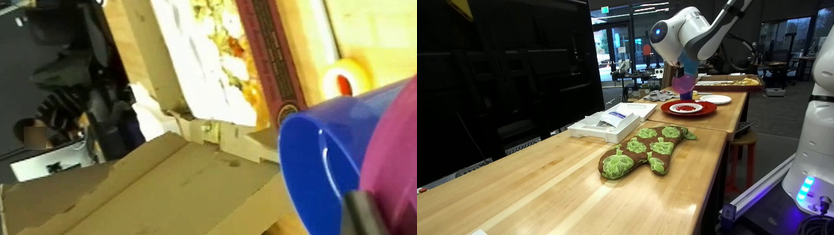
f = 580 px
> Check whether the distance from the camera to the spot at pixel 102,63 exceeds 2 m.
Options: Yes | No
Yes
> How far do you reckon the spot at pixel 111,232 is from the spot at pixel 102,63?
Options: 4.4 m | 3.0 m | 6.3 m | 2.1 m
3.0 m
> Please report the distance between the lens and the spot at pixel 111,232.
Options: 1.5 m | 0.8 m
0.8 m
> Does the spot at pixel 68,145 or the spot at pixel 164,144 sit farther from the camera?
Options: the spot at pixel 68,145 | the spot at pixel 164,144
the spot at pixel 68,145
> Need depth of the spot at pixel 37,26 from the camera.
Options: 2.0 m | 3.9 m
3.9 m
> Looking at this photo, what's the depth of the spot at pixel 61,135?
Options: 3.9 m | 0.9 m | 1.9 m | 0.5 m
3.9 m
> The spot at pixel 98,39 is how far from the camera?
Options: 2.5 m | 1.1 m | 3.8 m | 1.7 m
3.8 m
